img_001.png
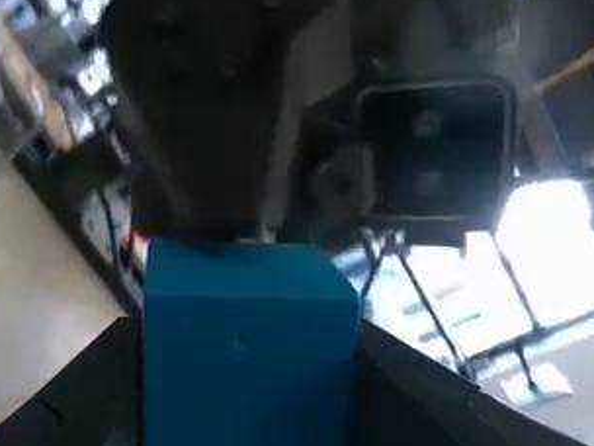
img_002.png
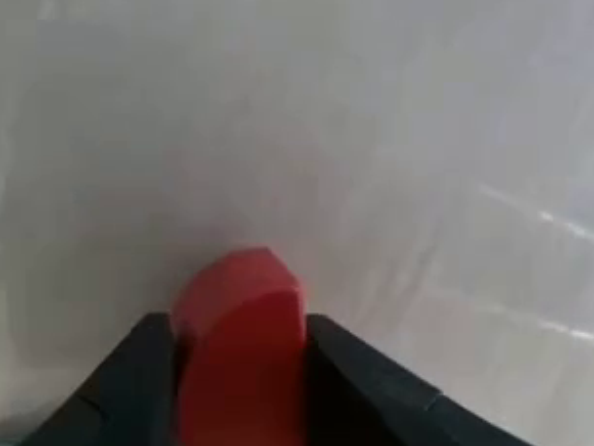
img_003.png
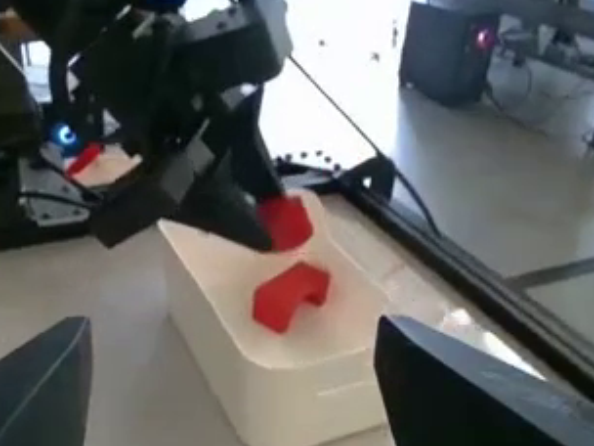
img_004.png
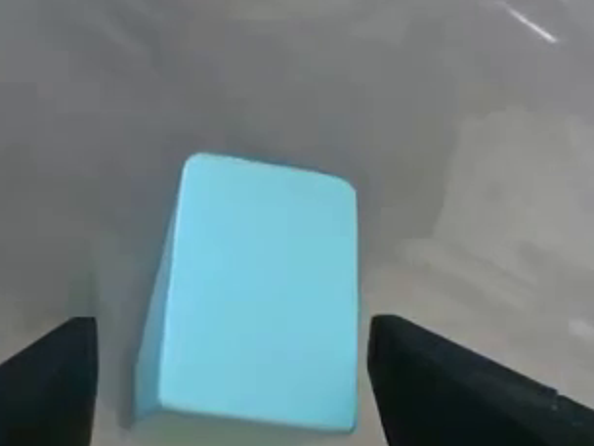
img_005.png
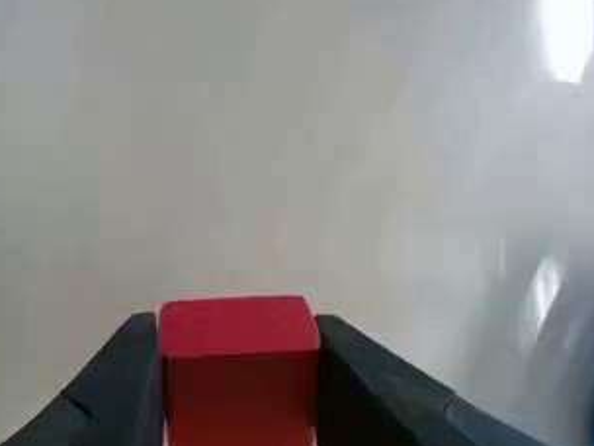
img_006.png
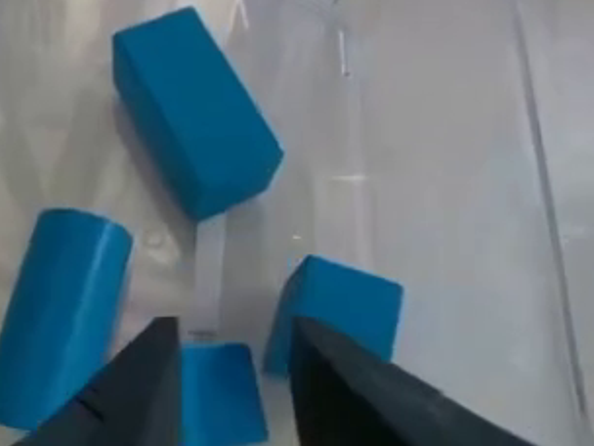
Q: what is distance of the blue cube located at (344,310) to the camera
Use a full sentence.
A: Measured from the camera, the blue cube located at (344,310) is 0.6 feet away.
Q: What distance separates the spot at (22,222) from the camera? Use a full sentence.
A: The scene depth at the spot at (22,222) is 0.6 feet.
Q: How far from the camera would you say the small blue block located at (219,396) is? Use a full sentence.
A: In camera coordinates, the small blue block located at (219,396) has a depth of 0.5 feet.
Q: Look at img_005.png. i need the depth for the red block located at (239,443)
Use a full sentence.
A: The red block located at (239,443) lies at roughly 0.3 feet from the camera.
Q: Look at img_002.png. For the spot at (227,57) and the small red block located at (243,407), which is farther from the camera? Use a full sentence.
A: Of the two, the spot at (227,57) and the small red block located at (243,407), the farther is the spot at (227,57).
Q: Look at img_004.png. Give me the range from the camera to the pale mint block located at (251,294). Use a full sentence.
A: The distance from the camera to the pale mint block located at (251,294) is 0.3 feet.
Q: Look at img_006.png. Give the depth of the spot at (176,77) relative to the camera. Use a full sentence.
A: From where the picture was taken, the spot at (176,77) is about 0.6 feet away.
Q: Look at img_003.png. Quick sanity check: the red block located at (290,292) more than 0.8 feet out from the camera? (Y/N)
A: Y.
